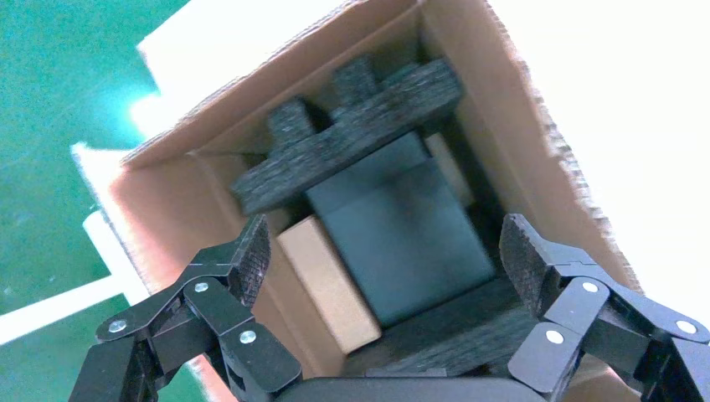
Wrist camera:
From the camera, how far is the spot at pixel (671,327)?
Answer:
90 millimetres
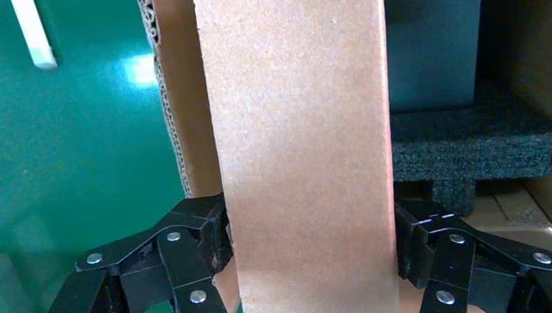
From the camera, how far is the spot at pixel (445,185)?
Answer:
378 millimetres
